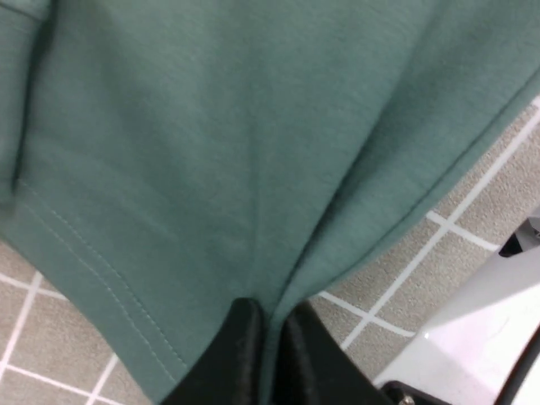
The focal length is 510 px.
Figure out the depth difference between the spot at pixel (x=520, y=188) and the closer spot at pixel (x=448, y=60)
About 3.7cm.

Estimate how far the spot at pixel (x=57, y=228) lies from the spot at pixel (x=401, y=19) in the physical scene.
About 12.6cm.

Tell me the distance from the camera to the spot at pixel (x=57, y=228).
About 17.2cm.

Is the spot at pixel (x=34, y=386) nearer the camera than the spot at pixel (x=401, y=19), or is it the reverse?
The spot at pixel (x=401, y=19).

Let me know the depth of the spot at pixel (x=313, y=71).
About 14.0cm.

In this picture, how far from the camera is the spot at pixel (x=477, y=111)?
About 13.4cm.

